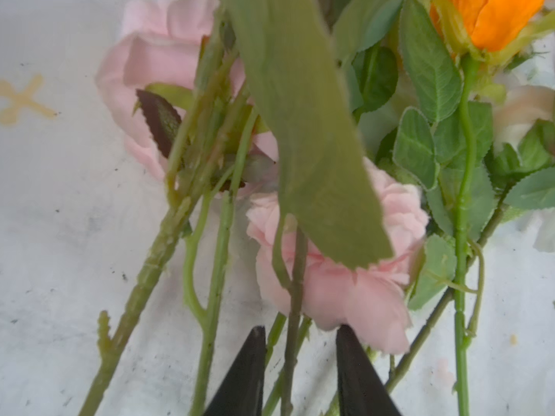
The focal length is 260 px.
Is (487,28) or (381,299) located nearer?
(381,299)

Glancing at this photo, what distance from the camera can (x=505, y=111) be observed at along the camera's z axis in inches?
5.24

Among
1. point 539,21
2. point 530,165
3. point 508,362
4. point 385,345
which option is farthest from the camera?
point 508,362

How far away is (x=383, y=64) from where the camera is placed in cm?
14.2

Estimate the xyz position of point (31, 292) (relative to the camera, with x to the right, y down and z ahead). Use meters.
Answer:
(-0.098, 0.031, 0.117)

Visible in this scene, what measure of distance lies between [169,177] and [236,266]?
0.062 m

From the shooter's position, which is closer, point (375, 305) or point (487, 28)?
point (375, 305)

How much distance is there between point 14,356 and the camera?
115mm

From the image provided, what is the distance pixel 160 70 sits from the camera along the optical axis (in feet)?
0.291

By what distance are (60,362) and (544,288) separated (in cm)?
28.4

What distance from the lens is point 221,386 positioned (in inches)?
2.81

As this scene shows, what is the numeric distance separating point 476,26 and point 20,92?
0.697 feet

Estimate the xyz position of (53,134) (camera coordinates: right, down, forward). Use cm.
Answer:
(-9.6, -3.0, 12.0)

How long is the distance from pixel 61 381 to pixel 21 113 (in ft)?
0.345

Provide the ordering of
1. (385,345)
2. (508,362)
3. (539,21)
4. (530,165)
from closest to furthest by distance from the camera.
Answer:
1. (385,345)
2. (539,21)
3. (530,165)
4. (508,362)

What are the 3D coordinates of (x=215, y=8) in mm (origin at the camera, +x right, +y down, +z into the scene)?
(-21, -64, 88)

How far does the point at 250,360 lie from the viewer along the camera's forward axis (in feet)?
0.260

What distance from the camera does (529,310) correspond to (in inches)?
6.57

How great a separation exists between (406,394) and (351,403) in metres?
0.107

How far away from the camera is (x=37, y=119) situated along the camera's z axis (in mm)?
119

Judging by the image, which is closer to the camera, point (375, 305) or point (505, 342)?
point (375, 305)

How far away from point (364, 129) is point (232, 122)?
0.292 ft

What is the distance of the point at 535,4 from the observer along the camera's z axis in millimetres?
107
